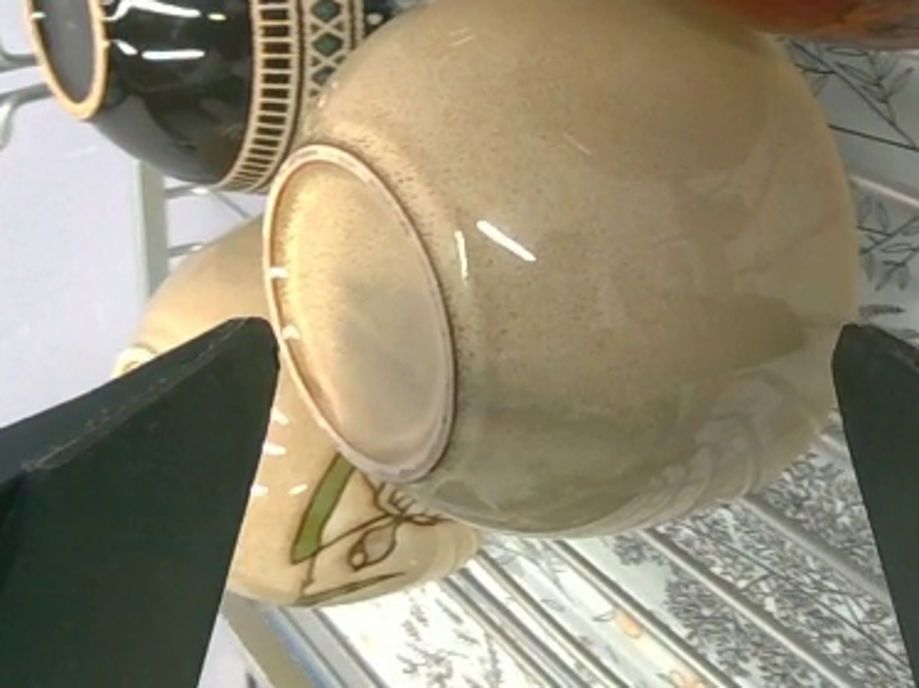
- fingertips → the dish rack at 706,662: 0.167m.
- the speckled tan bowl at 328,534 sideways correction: Left by 0.054m.
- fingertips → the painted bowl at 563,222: 0.023m.
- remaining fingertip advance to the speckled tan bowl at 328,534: 0.007m.
